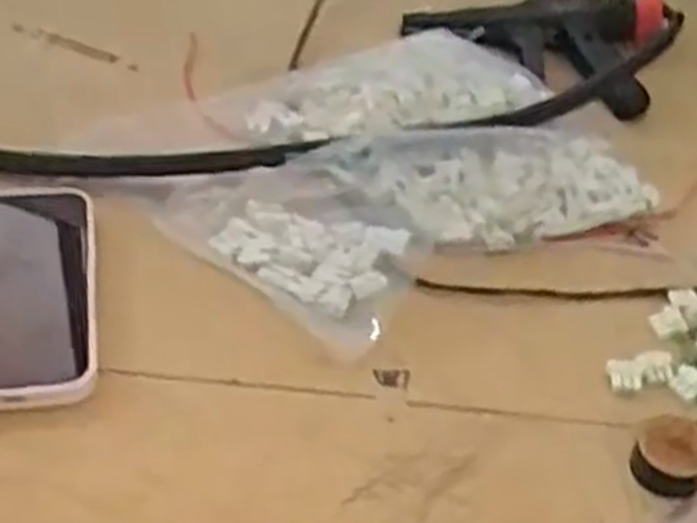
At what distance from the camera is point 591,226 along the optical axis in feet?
2.014

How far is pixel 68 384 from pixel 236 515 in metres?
0.106

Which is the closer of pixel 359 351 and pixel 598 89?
pixel 359 351

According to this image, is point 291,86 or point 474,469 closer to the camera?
point 474,469

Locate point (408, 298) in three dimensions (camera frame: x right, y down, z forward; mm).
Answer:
(32, 20, 571)

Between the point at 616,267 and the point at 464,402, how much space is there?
139 millimetres

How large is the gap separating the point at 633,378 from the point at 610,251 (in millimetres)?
101

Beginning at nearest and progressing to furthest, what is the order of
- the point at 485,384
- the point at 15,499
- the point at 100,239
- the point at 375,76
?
the point at 15,499 < the point at 485,384 < the point at 100,239 < the point at 375,76

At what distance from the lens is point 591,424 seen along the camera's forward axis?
0.513 meters

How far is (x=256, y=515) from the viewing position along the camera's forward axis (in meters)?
0.467

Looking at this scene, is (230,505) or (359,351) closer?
(230,505)

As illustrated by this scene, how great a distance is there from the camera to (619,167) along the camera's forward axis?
631 millimetres

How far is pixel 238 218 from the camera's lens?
595 millimetres

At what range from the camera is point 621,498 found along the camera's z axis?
478 millimetres

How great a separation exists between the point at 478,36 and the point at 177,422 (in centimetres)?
39.5

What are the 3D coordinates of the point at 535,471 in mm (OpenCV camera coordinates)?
(88, 99, 491)

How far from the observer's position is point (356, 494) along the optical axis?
47.6 cm

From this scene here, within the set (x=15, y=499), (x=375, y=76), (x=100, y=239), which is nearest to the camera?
(x=15, y=499)

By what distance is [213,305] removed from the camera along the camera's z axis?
21.78 inches

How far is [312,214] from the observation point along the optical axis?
587 millimetres

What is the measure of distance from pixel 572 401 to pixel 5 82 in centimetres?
48.3

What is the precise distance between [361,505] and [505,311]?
149mm

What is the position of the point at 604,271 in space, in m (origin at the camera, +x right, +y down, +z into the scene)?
(0.145, 0.005, 0.591)
